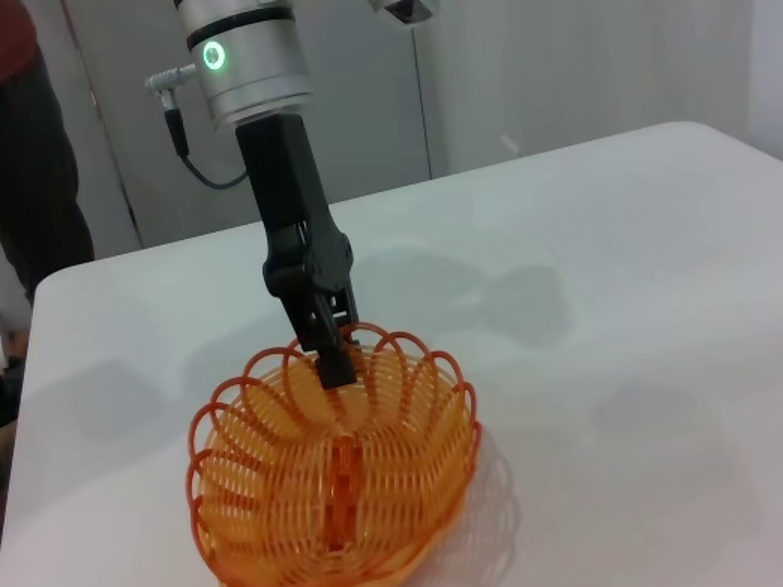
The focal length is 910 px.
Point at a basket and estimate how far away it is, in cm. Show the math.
Location: (324, 493)
Edge pixels: (191, 512), (480, 431)
Apparent size = sqrt((480 - 191)^2 + (512 - 431)^2) = 300 px
Real size ≈ 14.9 cm
Distance from the camera = focal length * real size / apparent size = 910 * 14.9 / 300 = 45.2 cm
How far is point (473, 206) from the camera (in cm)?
77.4
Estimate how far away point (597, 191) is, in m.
0.767
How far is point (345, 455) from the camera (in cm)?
45.4
